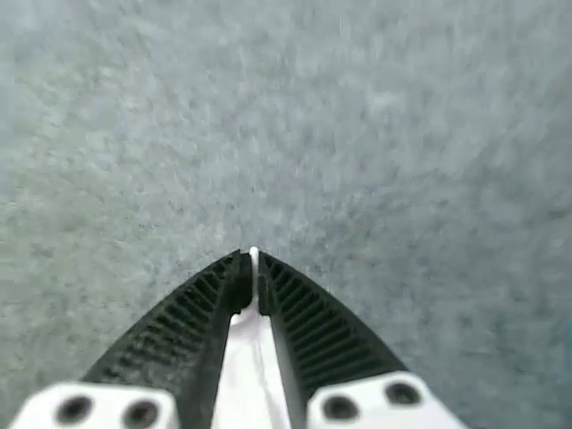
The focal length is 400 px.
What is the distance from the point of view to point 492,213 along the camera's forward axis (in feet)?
0.56

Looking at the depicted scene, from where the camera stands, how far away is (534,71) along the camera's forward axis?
7.24 inches

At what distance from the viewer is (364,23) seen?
0.20m

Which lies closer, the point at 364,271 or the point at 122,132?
the point at 364,271

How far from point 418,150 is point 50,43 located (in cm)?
20.1

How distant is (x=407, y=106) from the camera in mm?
187

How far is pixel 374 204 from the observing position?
178mm

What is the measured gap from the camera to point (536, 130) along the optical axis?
0.18 m

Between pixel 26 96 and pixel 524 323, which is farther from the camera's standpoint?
pixel 26 96

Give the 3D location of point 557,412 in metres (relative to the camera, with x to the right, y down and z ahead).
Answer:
(0.103, 0.076, 0.150)

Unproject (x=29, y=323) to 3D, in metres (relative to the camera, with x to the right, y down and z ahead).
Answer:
(-0.114, 0.052, 0.184)

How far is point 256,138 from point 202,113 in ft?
0.10

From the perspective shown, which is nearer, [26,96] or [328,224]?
[328,224]

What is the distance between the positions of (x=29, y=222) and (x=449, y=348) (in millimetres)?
197

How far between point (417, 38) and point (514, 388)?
156 mm

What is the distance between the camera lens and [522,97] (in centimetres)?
18.2

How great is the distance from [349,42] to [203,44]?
73 millimetres

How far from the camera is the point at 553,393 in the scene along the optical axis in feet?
0.50

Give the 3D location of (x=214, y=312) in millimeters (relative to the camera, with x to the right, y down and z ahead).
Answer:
(-17, 26, 104)

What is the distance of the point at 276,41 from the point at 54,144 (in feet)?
0.40

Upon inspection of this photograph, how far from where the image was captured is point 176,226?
0.609 ft
